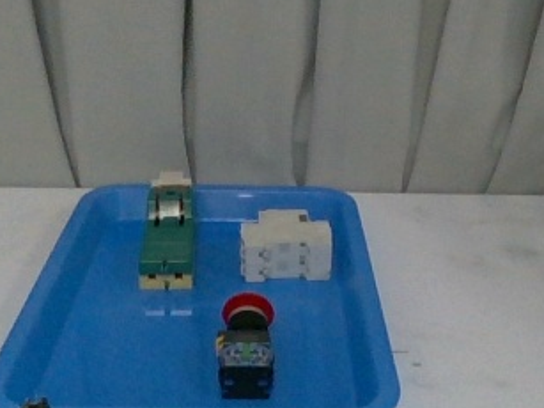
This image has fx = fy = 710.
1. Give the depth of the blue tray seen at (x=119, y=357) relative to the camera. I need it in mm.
About 525 mm.
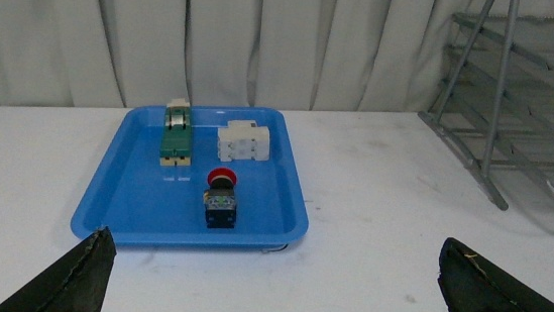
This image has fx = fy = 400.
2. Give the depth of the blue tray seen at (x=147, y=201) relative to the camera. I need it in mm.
About 530 mm.
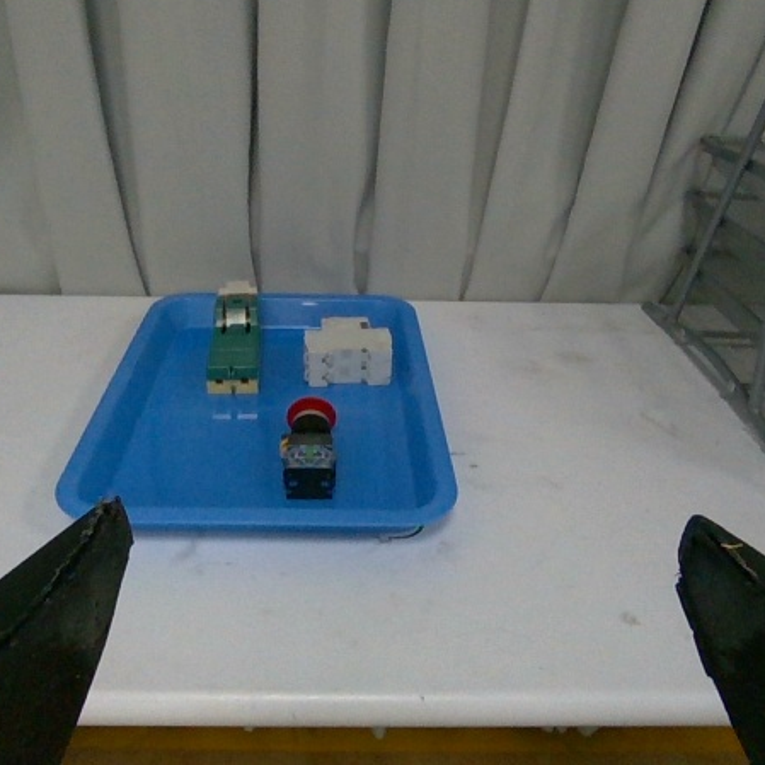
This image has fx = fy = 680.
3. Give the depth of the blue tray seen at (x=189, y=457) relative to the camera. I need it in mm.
About 526 mm.
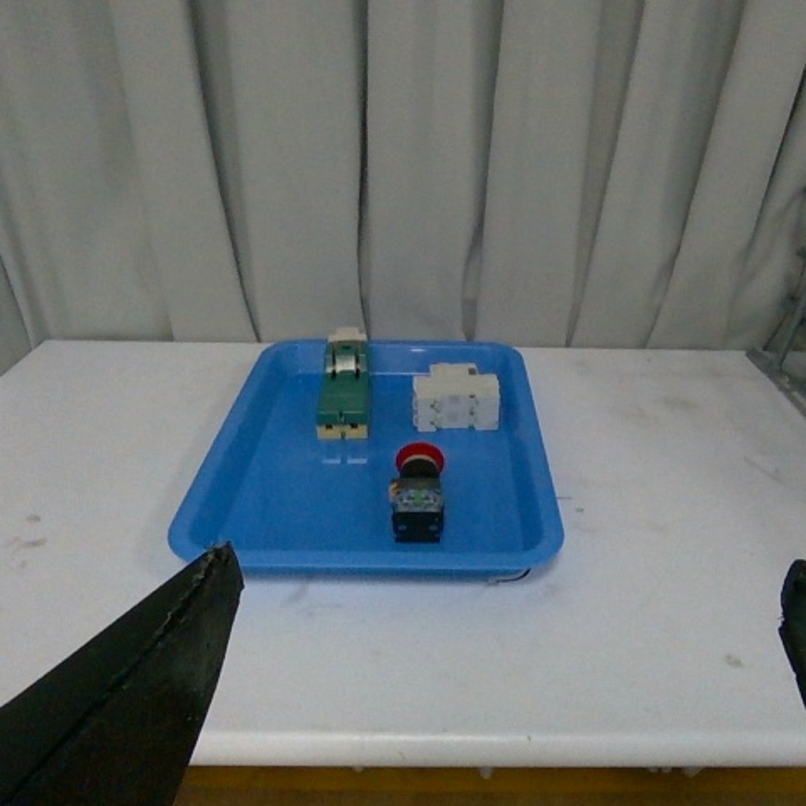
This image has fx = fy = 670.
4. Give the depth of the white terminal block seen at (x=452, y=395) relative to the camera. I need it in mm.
About 595 mm.
